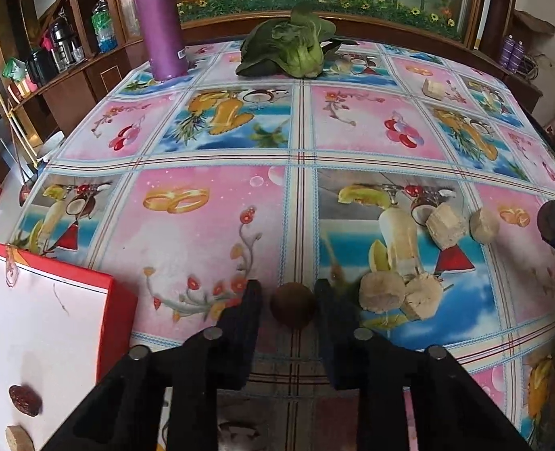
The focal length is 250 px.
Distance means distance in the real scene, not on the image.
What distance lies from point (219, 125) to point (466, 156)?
0.810 feet

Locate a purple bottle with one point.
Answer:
[161,20]

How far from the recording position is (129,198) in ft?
0.56

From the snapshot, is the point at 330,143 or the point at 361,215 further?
the point at 330,143

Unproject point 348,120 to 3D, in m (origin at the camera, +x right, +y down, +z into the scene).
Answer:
(0.067, -0.101, 0.215)

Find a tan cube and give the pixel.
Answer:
[20,442]

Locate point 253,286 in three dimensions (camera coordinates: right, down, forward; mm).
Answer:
(-11, 29, 113)

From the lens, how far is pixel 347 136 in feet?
0.66

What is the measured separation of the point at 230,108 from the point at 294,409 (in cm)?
25.9

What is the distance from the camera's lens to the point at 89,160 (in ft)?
0.68

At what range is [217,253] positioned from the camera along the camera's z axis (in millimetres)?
143

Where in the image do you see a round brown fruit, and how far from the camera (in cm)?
(293,311), 10.8 cm

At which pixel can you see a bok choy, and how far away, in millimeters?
(288, 49), 238 millimeters

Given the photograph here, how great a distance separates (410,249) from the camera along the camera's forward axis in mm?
138

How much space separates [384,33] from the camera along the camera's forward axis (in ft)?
2.65

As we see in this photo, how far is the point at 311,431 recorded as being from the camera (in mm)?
86

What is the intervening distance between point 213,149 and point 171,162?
0.125 feet

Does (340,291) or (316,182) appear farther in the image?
(316,182)

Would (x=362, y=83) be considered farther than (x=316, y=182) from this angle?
Yes

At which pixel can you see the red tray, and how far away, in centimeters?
[117,315], 10.2 centimeters

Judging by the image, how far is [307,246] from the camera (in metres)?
0.14

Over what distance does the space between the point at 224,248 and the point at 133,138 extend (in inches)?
7.03
